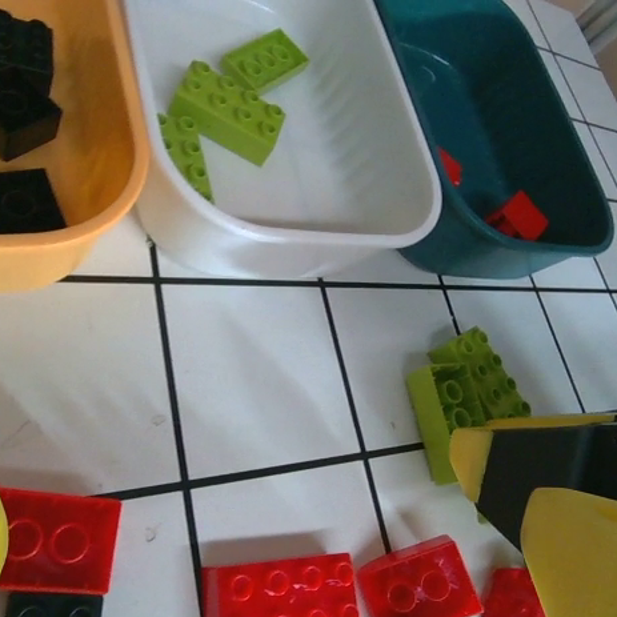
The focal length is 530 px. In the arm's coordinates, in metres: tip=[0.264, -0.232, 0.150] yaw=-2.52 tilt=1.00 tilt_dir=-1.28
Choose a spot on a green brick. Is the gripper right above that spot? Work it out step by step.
Green brick: at (228, 113)
Spot straight below the gripper: (109, 547)
Offset right in the image ≈ 0.037 m
Offset up in the image ≈ 0.229 m
Image right, in the arm's axes = (cos(yaw), sin(yaw)) = (cos(-2.52), sin(-2.52)) = (-0.813, -0.582)
Image up, in the arm's axes = (-sin(yaw), cos(yaw)) = (0.582, -0.813)
Move = offset right · image right + offset up · image up = 0.037 · (-0.813, -0.582) + 0.229 · (0.582, -0.813) = (0.103, -0.208) m
New position = tip + move = (0.264, -0.232) + (0.103, -0.208) = (0.367, -0.440) m
Length of the move = √(0.103² + (-0.208)²) = 0.232 m
Lined up (within 0.02 m)? 0.232 ≥ 0.02, so no
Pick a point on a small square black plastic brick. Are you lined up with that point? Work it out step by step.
Small square black plastic brick: at (15, 200)
Spot straight below the gripper: (109, 547)
Offset right in the image ≈ -0.058 m
Offset up in the image ≈ 0.132 m
Image right, in the arm's axes = (cos(yaw), sin(yaw)) = (cos(-2.52), sin(-2.52)) = (-0.813, -0.582)
Image up, in the arm's axes = (-sin(yaw), cos(yaw)) = (0.582, -0.813)
Move = offset right · image right + offset up · image up = -0.058 · (-0.813, -0.582) + 0.132 · (0.582, -0.813) = (0.124, -0.074) m
New position = tip + move = (0.264, -0.232) + (0.124, -0.074) = (0.388, -0.306) m
Length of the move = √(0.124² + (-0.074)²) = 0.144 m
Lined up (within 0.02 m)? 0.144 ≥ 0.02, so no
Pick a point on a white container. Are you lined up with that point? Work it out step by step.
White container: at (347, 187)
Spot straight below the gripper: (109, 547)
Offset right in the image ≈ 0.125 m
Offset up in the image ≈ 0.218 m
Image right, in the arm's axes = (cos(yaw), sin(yaw)) = (cos(-2.52), sin(-2.52)) = (-0.813, -0.582)
Image up, in the arm's axes = (-sin(yaw), cos(yaw)) = (0.582, -0.813)
Move = offset right · image right + offset up · image up = 0.125 · (-0.813, -0.582) + 0.218 · (0.582, -0.813) = (0.025, -0.250) m
New position = tip + move = (0.264, -0.232) + (0.025, -0.250) = (0.289, -0.482) m
Length of the move = √(0.025² + (-0.250)²) = 0.251 m
Lined up (within 0.02 m)? 0.251 ≥ 0.02, so no
